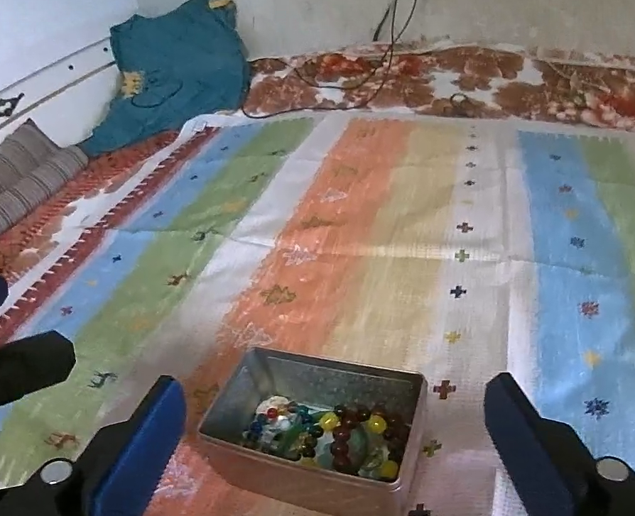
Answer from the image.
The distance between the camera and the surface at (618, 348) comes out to 33 cm.
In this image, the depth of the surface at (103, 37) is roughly 111 cm.
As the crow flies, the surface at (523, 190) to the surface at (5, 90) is 119 cm.
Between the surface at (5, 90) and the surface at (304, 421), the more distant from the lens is the surface at (5, 90).
